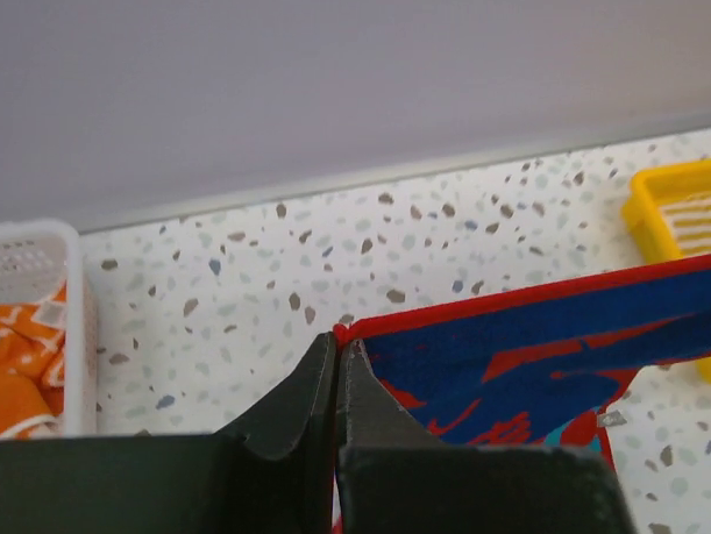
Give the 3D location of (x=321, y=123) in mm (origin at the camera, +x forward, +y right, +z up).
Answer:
(510, -38, 161)

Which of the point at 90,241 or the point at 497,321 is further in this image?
the point at 90,241

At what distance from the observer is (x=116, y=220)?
1.825 feet

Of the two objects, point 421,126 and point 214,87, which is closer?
point 214,87

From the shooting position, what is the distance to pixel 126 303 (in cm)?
50.8

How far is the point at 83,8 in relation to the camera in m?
0.348

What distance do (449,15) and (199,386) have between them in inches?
17.17

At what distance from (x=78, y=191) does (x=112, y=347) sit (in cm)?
19.0

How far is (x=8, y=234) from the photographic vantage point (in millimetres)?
426

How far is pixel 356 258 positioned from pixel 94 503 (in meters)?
0.498

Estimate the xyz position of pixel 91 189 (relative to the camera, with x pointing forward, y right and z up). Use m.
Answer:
(0.533, -0.309, 0.091)

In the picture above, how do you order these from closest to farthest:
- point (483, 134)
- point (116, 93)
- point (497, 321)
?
point (497, 321) < point (116, 93) < point (483, 134)

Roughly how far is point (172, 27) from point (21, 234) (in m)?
0.239

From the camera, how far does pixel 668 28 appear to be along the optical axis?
18.83 inches

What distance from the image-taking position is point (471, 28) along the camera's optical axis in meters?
0.431

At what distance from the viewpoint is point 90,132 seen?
45.7cm

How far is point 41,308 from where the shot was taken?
46.2 centimetres
